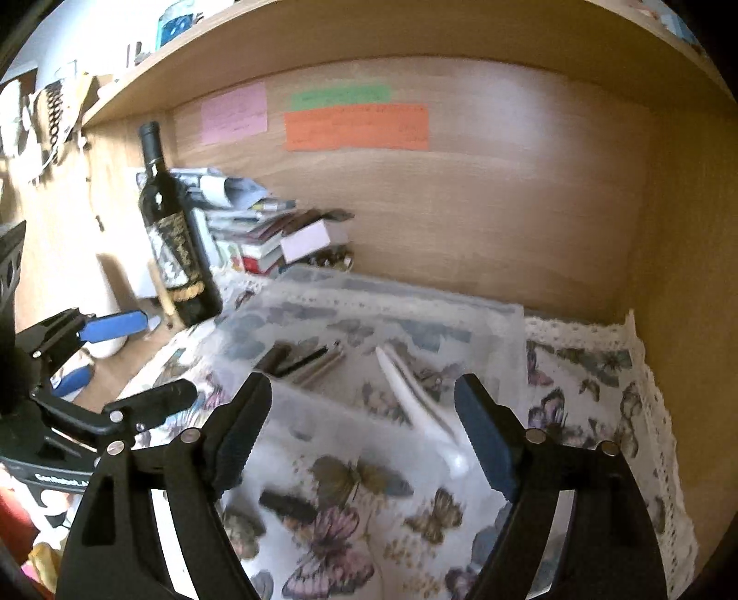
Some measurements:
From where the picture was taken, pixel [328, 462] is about 8 inches away.
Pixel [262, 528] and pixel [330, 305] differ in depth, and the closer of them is pixel [262, 528].
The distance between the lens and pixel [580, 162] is 10 inches.
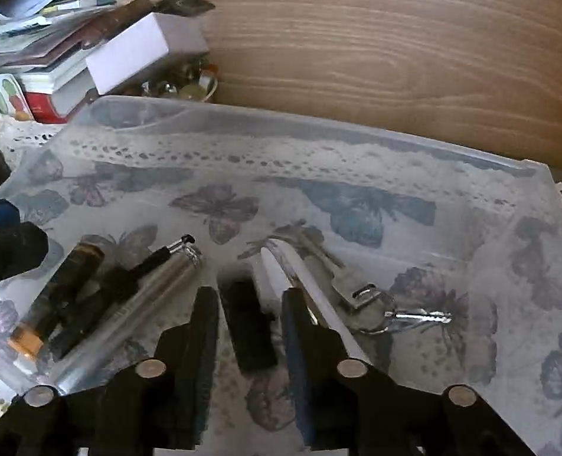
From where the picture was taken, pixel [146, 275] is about 7 inches away.
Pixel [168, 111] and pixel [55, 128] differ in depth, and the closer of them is pixel [168, 111].
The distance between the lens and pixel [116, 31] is 8 inches.
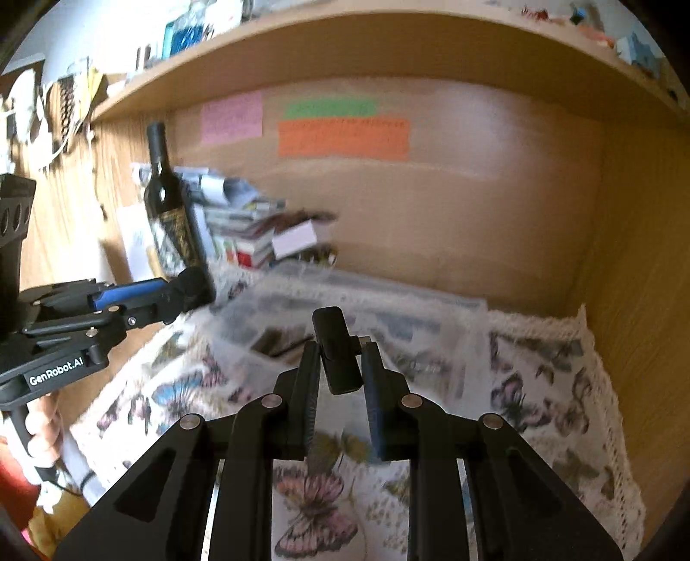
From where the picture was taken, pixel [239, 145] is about 16 inches away.
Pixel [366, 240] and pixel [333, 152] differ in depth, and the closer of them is pixel [333, 152].
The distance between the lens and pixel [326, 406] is 9 inches.
